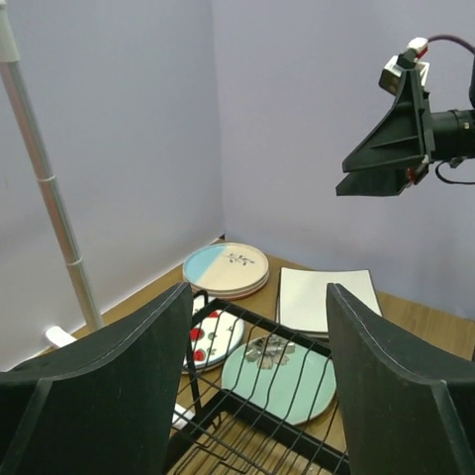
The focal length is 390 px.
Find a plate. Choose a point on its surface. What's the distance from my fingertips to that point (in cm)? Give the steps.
Where the fingertips would meet: at (257, 291), depth ≈ 14.9 cm
Plate: at (283, 383), depth ≈ 66.5 cm
Forward = object depth - fingertip depth = 66.5 - 14.9 = 51.6 cm
Right of the fingertips ≈ 2.3 cm
Down from the fingertips ≈ 22.4 cm
Total distance = sqrt(forward^2 + right^2 + down^2) = sqrt(51.6^2 + 2.3^2 + 22.4^2) = 56.3 cm
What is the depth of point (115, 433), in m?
0.078
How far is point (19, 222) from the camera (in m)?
0.651
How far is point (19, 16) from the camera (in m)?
0.569
